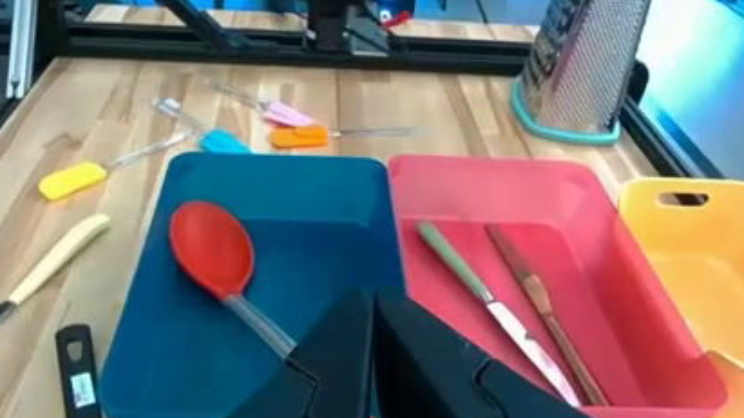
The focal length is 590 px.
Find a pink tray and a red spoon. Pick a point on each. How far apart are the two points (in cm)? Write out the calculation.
Pink tray: at (538, 196), depth ≈ 53.7 cm
Red spoon: at (209, 237), depth ≈ 48.5 cm
Difference across the image ≈ 29.3 cm
Depth difference = 53.7 − 48.5 = 5.2 cm
Total distance = √(difference across the image² + depth difference²) = √(29.3² + 5.2²) = 29.8 cm
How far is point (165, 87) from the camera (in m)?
0.71
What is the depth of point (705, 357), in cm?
36.4
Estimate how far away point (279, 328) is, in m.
0.45
